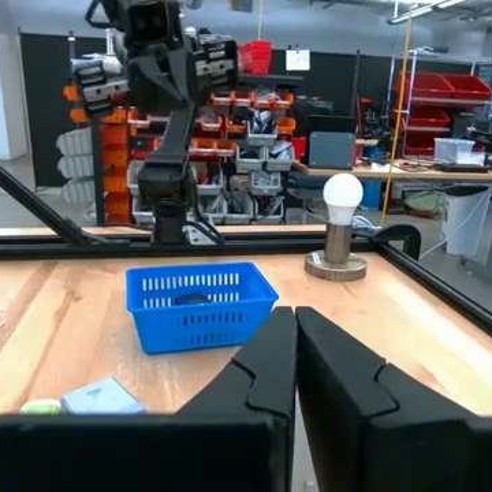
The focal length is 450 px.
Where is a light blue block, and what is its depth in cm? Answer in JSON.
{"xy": [103, 397], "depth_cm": 34.2}
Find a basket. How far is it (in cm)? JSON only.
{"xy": [179, 325], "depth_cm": 44.2}
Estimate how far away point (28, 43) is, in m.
3.389
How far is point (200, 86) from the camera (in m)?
0.511
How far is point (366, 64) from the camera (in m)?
4.221
